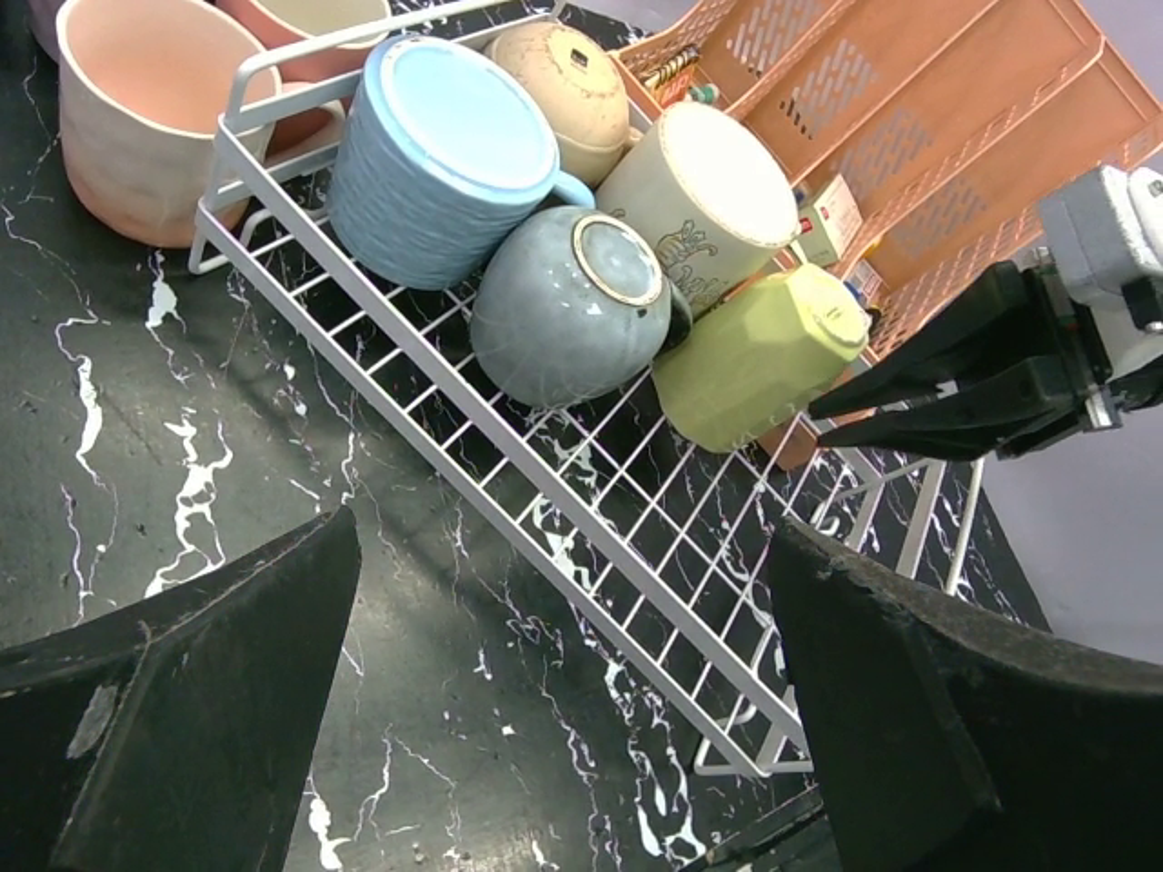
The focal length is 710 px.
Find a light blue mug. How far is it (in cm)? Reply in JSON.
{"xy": [446, 162], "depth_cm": 31.3}
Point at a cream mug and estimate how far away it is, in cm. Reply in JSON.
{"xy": [148, 64], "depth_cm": 33.7}
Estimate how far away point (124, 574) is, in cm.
29.9
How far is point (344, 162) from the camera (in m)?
0.338
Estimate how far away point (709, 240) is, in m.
0.375
